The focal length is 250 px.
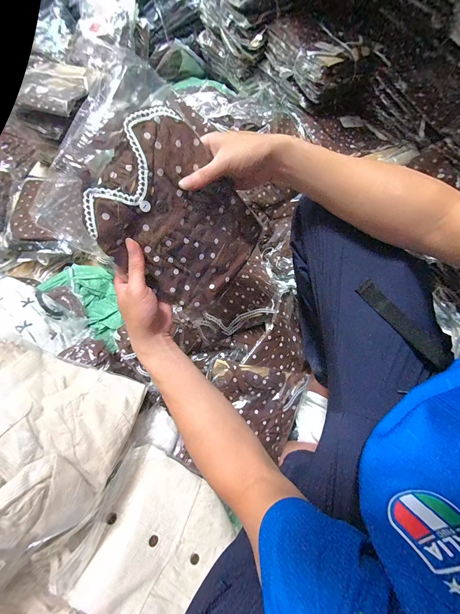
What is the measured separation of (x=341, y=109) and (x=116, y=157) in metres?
0.849

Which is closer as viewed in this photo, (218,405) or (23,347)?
(218,405)

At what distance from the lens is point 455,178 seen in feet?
1.937

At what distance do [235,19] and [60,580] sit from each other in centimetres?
146.8

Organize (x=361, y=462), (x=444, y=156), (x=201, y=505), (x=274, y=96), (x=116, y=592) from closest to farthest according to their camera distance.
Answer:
(x=361, y=462), (x=116, y=592), (x=201, y=505), (x=444, y=156), (x=274, y=96)

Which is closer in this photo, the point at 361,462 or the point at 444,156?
the point at 361,462

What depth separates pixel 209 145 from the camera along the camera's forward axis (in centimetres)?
33.6

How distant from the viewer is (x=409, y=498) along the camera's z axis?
24.1 centimetres

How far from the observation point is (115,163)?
0.291 metres

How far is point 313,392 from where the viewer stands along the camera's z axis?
59.5 cm

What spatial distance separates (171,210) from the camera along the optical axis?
329 mm

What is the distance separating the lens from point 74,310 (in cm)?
61.1

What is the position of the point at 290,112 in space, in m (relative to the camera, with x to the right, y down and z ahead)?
(0.207, -0.669, 0.874)

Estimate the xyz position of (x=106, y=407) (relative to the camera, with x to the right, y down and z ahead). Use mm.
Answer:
(-213, 173, 439)

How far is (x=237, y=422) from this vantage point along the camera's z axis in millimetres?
361

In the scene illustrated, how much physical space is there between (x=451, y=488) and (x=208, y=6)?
4.888 ft

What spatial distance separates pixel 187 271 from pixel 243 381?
255mm

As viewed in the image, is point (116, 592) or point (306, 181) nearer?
point (306, 181)

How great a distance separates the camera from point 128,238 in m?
0.310

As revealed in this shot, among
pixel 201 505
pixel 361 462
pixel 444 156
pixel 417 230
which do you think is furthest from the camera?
pixel 444 156

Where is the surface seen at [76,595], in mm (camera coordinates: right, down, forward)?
(-225, 420, 371)

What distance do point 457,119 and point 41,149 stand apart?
1.298 m

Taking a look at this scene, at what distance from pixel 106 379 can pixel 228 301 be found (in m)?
0.280
